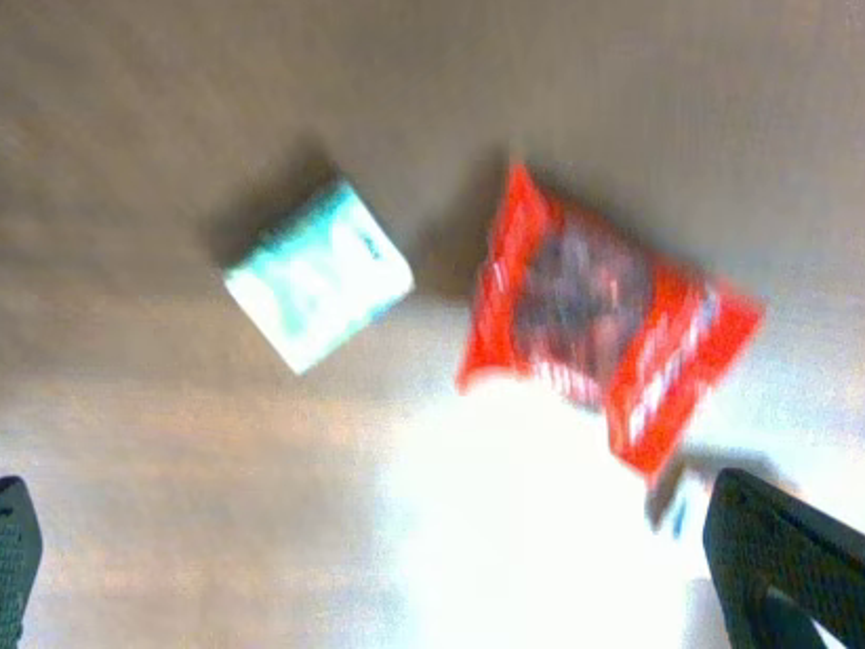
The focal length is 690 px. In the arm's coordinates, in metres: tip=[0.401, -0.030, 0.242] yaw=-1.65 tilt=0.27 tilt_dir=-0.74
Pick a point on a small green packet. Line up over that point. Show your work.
Small green packet: pixel (320, 279)
Where the gripper would land: (291, 226)
Gap right in the picture ≈ 0.013 m
Gap up in the picture ≈ -0.024 m
Picture right, in the arm's axes = (cos(yaw), sin(yaw)) = (cos(-1.65), sin(-1.65)) = (-0.079, -0.997)
Picture up, in the arm's axes = (-sin(yaw), cos(yaw)) = (0.997, -0.079)
Move = gap right × picture right + gap up × picture up = 0.013 × (-0.079, -0.997) + (-0.024) × (0.997, -0.079) = (-0.025, -0.011) m
New position = tip + move = (0.401, -0.030) + (-0.025, -0.011) = (0.376, -0.041) m
Distance to move = √((-0.025)² + (-0.011)²) = 0.027 m
Lined up to begin with (within 0.02 m)? 0.027 ≥ 0.02, so no
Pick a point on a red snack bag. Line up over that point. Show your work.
Red snack bag: pixel (600, 321)
Where the gripper would land: (291, 226)
Gap right in the picture ≈ 0.152 m
Gap up in the picture ≈ -0.050 m
Picture right, in the arm's axes = (cos(yaw), sin(yaw)) = (cos(-1.65), sin(-1.65)) = (-0.079, -0.997)
Picture up, in the arm's axes = (-sin(yaw), cos(yaw)) = (0.997, -0.079)
Move = gap right × picture right + gap up × picture up = 0.152 × (-0.079, -0.997) + (-0.050) × (0.997, -0.079) = (-0.062, -0.148) m
New position = tip + move = (0.401, -0.030) + (-0.062, -0.148) = (0.339, -0.178) m
Distance to move = √((-0.062)² + (-0.148)²) = 0.160 m
Lined up to begin with (within 0.02 m)? 0.160 ≥ 0.02, so no
